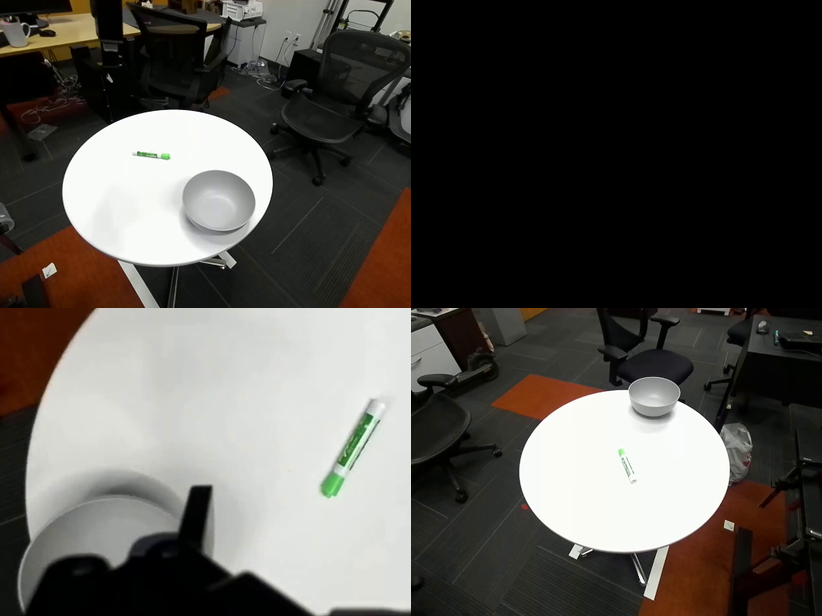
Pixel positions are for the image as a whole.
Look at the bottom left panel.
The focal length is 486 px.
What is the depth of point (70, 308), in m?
1.154
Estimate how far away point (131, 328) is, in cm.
47.7
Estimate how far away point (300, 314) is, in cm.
49.9
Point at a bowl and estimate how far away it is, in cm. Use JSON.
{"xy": [103, 529], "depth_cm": 51.3}
